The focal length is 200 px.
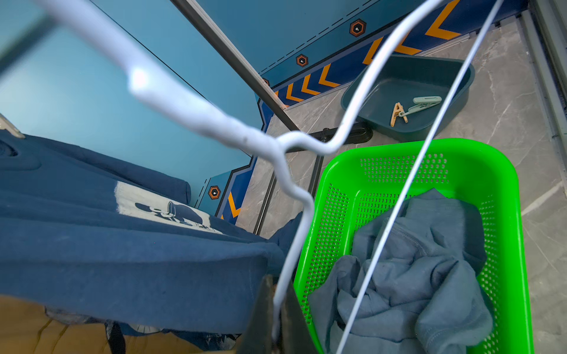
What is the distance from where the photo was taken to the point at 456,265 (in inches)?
9.19

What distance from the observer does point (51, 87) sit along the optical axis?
42.4 centimetres

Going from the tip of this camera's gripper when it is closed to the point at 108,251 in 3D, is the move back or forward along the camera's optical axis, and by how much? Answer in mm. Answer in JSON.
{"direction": "forward", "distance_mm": 29}

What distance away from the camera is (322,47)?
646 millimetres

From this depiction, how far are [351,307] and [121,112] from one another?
25.29 inches

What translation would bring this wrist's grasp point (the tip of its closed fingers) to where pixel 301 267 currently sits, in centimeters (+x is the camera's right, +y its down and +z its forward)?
(4.2, 10.6, 25.9)

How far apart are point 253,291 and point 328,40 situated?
2.233 feet

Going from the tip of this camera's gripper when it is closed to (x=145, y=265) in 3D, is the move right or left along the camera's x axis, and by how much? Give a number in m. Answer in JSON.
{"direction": "left", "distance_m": 0.098}

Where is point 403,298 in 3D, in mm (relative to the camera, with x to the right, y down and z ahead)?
(163, 151, 256)

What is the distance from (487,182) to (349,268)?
22.7cm

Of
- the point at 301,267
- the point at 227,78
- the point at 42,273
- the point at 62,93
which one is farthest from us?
the point at 227,78

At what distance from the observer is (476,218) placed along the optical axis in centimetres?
28.9

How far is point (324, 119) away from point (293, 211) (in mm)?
301

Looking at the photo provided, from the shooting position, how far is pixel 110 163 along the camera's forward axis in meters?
0.41

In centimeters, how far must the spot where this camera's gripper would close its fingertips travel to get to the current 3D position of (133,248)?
10.3

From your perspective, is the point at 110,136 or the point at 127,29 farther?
the point at 127,29

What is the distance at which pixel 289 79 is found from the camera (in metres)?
0.79

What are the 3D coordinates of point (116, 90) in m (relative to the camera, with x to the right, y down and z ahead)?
(-0.411, -0.200, 0.507)

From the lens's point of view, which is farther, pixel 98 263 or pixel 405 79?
pixel 405 79

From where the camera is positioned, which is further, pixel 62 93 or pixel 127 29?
pixel 127 29

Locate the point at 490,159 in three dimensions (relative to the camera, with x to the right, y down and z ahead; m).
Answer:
(0.275, -0.017, 0.256)

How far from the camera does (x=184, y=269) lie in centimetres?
16.1

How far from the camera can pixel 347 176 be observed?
43.0 centimetres

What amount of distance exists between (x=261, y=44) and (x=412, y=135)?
570 mm

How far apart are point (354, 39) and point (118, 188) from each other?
27.33 inches

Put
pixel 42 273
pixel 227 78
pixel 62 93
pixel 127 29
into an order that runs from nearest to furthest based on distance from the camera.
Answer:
1. pixel 42 273
2. pixel 62 93
3. pixel 127 29
4. pixel 227 78

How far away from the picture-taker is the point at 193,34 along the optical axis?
674 millimetres
